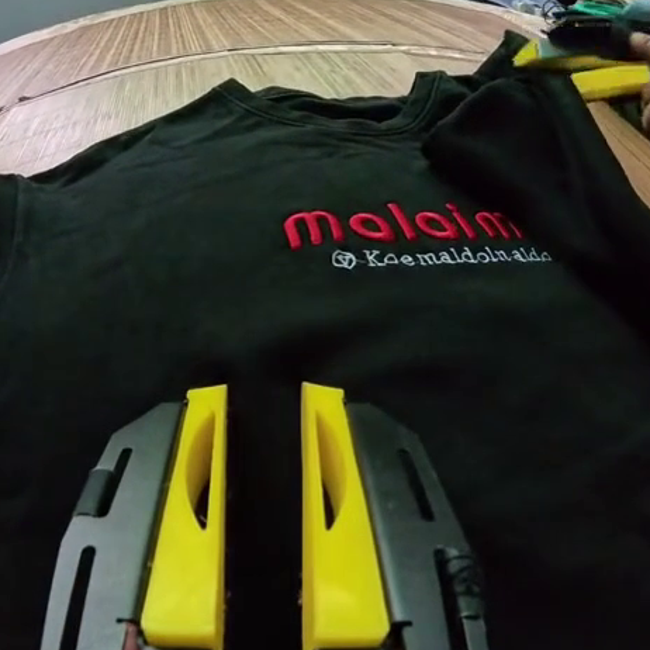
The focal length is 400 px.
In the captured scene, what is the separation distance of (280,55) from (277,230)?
517mm

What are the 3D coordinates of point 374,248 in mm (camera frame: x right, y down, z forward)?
(38, -58, 304)

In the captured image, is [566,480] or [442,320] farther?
[442,320]

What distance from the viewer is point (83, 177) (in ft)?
1.178

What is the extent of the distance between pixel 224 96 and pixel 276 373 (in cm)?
40.1

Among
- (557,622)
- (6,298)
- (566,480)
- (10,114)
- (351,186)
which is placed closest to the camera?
(557,622)

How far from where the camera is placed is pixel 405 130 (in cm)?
44.3

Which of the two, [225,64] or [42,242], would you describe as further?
[225,64]

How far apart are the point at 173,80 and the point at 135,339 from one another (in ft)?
1.703

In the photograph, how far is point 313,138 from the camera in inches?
15.96

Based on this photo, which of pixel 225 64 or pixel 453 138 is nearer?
pixel 453 138

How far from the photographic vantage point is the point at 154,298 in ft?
0.842

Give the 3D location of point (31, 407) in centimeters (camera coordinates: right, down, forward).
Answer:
(-18.0, 4.4, 19.8)

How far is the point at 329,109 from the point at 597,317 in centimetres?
36.5

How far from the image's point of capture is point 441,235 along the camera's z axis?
32.3 centimetres

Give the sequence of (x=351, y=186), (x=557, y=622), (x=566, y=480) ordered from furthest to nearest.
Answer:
(x=351, y=186) → (x=566, y=480) → (x=557, y=622)

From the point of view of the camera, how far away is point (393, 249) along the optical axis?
0.305 m

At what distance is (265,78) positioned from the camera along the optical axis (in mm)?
552

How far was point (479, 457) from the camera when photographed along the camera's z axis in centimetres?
20.4

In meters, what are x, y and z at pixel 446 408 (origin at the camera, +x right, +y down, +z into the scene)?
(0.071, 0.046, 0.222)

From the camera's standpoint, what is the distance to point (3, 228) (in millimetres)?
291

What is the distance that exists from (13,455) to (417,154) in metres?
0.444

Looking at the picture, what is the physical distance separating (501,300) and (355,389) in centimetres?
13.9
